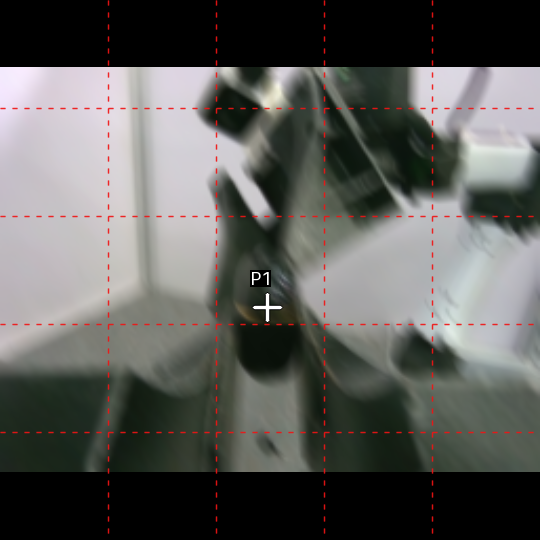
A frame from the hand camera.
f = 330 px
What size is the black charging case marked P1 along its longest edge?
5 centimeters.
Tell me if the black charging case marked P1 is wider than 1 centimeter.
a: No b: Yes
b
